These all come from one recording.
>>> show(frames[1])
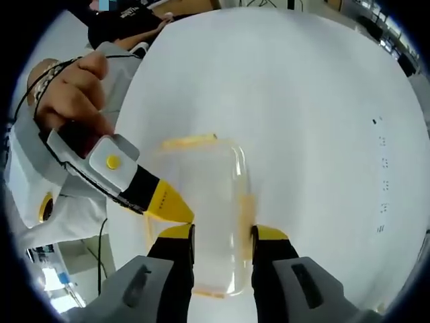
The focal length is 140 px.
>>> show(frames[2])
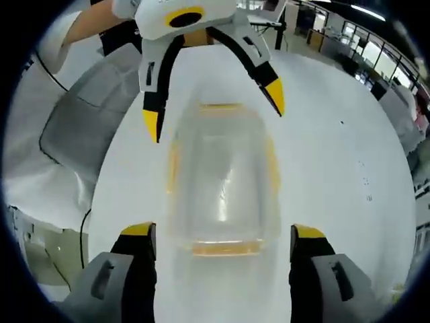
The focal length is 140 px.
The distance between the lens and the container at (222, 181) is 0.21 metres.
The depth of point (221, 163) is 0.23 metres.
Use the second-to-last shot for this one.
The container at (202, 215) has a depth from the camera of 0.20 metres.
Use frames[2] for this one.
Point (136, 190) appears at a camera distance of 0.21 metres.
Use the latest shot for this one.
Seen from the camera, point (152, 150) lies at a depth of 0.24 metres.
